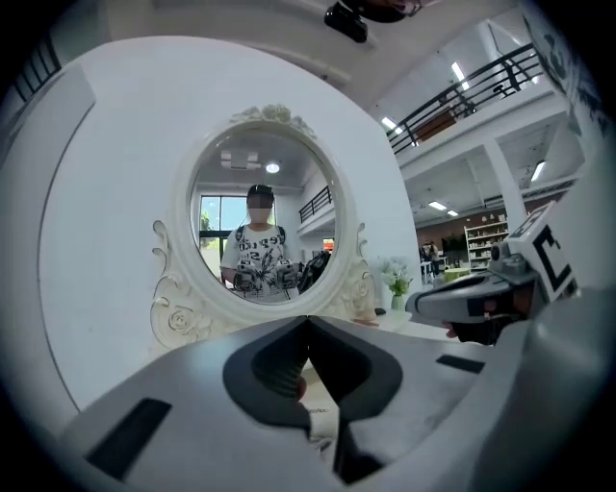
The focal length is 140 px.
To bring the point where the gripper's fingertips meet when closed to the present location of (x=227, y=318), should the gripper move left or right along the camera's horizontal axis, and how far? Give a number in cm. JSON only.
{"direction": "left", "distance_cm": 18.9}

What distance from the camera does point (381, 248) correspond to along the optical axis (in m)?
0.586

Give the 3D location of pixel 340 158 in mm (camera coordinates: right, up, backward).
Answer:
(139, 371, -547)

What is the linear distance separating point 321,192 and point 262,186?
20.6cm

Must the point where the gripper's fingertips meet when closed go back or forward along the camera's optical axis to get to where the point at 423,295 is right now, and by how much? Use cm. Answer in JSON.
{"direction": "forward", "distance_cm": 3.3}

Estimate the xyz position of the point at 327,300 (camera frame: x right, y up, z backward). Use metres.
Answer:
(0.059, -0.152, -0.394)

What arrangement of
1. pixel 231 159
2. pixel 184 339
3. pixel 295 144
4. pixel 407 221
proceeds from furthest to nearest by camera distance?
pixel 407 221 > pixel 295 144 > pixel 231 159 > pixel 184 339

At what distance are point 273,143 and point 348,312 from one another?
61.7cm

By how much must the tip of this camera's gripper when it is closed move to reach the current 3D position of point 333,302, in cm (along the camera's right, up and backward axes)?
(7.1, -11.4, -30.5)

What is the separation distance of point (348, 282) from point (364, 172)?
0.514 metres

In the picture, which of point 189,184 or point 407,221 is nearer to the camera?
point 189,184

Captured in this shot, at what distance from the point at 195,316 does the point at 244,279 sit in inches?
5.81

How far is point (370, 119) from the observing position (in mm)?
823

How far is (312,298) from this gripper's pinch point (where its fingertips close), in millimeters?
283

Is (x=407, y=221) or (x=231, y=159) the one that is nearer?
(x=231, y=159)

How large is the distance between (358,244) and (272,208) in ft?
0.993

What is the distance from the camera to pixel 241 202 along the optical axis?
0.381 meters

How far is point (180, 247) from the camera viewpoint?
0.262 meters

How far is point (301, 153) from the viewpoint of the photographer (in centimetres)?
47.1

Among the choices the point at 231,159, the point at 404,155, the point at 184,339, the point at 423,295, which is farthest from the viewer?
the point at 404,155

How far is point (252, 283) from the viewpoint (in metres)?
0.359

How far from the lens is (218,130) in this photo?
316 mm

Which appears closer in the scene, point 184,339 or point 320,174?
point 184,339

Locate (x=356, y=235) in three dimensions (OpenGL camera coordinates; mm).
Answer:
(166, 35, -473)

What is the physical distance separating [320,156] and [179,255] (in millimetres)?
520

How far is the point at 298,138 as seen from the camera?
0.449m

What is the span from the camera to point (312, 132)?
449 millimetres
